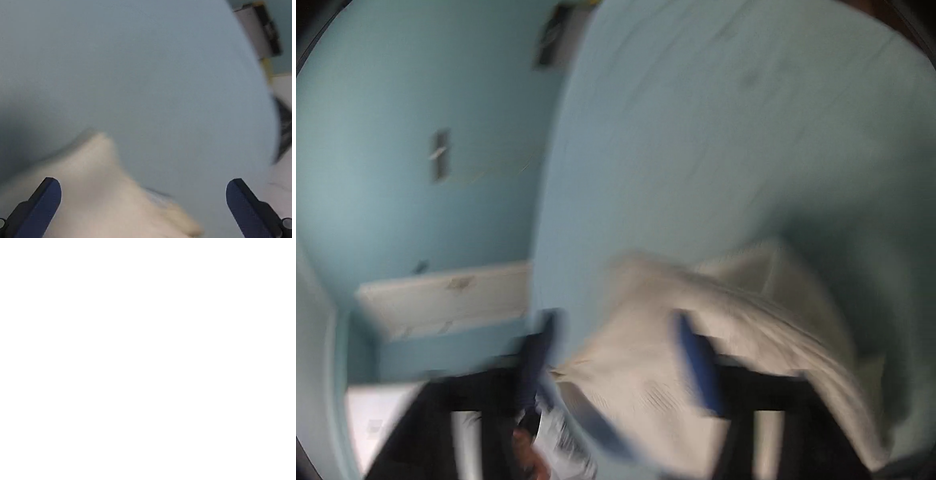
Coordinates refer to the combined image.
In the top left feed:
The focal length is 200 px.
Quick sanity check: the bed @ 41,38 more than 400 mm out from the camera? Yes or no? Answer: no
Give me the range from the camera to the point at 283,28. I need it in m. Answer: I'd estimate 1.188 m.
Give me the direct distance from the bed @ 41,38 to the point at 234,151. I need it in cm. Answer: Around 53.0 cm.
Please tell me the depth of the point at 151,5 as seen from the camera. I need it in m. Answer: About 0.347 m from the camera.
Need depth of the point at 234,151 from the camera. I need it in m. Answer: Roughly 0.537 m from the viewpoint.
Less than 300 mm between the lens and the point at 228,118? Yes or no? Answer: no
